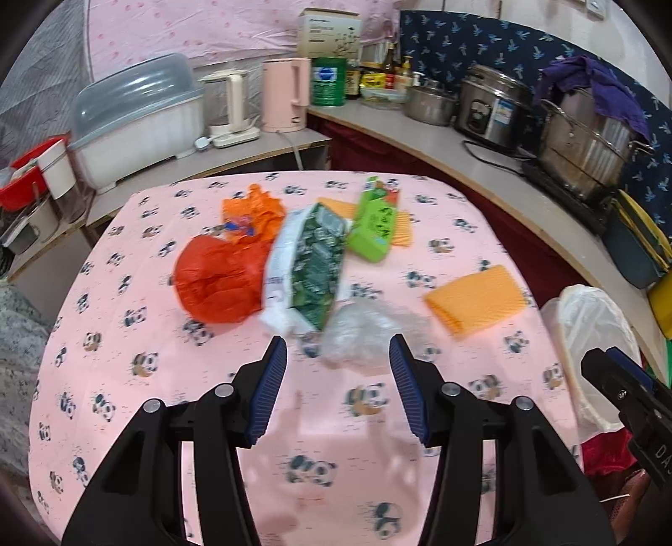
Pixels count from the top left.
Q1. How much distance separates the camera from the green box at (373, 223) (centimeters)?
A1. ~30.0 cm

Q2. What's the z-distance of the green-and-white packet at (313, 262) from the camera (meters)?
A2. ~0.234 m

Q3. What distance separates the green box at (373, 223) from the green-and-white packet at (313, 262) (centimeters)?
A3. ~10.4 cm

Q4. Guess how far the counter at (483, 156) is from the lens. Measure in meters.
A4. ~0.558 m

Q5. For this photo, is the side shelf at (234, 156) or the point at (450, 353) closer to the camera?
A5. the point at (450, 353)

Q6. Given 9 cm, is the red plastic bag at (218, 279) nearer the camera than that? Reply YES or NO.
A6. NO

